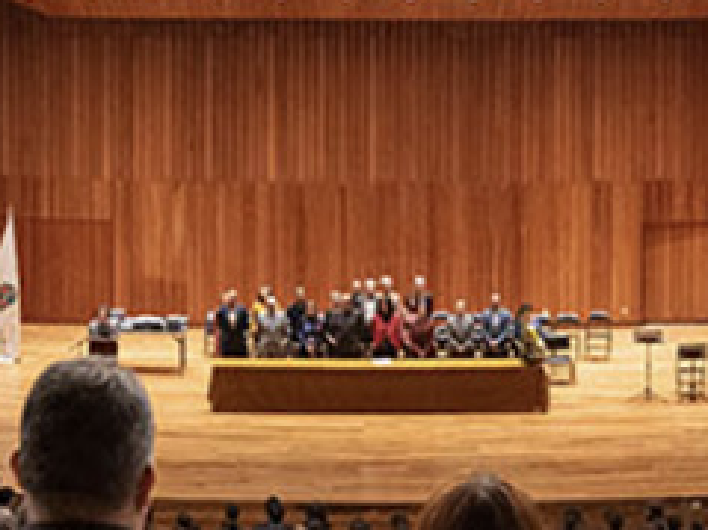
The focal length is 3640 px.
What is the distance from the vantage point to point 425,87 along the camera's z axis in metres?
36.3

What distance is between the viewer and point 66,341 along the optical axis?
34.2m

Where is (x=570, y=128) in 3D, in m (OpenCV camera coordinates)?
(2.15, -1.35, 36.13)

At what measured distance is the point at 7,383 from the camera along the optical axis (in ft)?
92.8

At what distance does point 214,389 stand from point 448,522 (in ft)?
75.3

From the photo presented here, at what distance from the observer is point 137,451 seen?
3692 millimetres

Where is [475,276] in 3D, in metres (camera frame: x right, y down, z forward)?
(1.21, 0.12, 36.22)

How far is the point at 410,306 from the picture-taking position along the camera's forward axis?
28.2m

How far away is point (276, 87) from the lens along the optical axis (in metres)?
36.2

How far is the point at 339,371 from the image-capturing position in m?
26.5

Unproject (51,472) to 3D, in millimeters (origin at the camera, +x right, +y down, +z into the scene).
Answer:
(-303, 208, 3654)

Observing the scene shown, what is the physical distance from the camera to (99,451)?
3648mm

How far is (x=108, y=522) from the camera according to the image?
3.68 m
